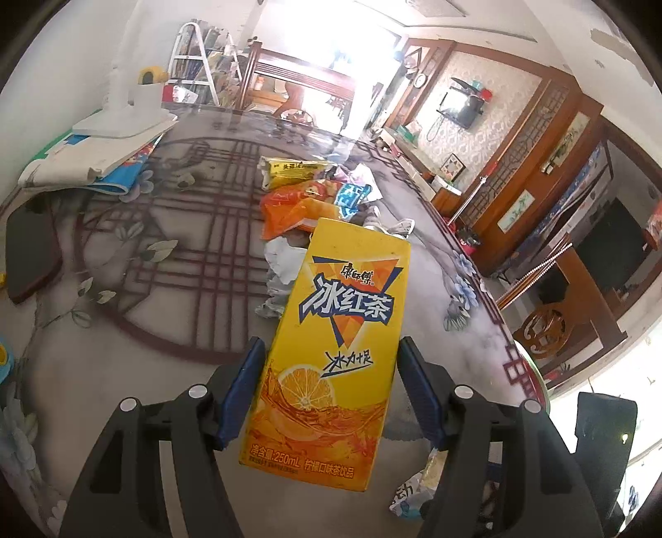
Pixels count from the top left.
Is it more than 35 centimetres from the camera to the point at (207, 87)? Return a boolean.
True
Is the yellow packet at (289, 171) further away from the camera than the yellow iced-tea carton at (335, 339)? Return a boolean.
True
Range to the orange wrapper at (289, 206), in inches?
From the lens, the orange wrapper at (289, 206) is about 10.9 inches away.
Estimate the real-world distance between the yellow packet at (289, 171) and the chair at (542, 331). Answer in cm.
As the crow flies, the yellow packet at (289, 171) to the chair at (542, 331) is 84.9 centimetres.
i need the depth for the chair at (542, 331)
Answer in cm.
In this image, the depth of the chair at (542, 331) is roughly 59.8 centimetres.
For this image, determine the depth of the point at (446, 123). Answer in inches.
The range from the camera to the point at (446, 123) is 106.3 inches.
